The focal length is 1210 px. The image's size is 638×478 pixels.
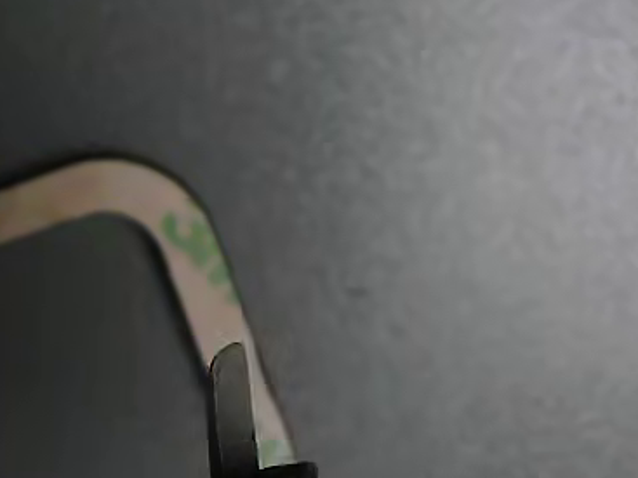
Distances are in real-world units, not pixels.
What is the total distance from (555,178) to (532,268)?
0.020 meters

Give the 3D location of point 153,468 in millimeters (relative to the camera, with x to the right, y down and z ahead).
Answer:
(-36, 49, 252)

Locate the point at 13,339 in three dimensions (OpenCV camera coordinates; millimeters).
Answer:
(-65, 21, 243)

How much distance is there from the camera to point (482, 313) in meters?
0.249

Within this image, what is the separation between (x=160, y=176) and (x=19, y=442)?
2.65 inches

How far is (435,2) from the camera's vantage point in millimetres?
232

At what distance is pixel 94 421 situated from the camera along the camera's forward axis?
249 mm

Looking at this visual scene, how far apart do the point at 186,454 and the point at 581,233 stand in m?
0.095

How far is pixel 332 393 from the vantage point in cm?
25.1

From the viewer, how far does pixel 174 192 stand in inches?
9.22

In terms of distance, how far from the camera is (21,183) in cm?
23.6

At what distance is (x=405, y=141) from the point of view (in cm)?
23.9

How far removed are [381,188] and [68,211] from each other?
63 millimetres

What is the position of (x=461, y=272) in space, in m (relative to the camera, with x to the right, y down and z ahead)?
(0.029, 0.007, 0.246)

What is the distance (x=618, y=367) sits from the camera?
0.829ft

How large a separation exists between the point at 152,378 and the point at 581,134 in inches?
4.01

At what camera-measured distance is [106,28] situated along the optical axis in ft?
0.755
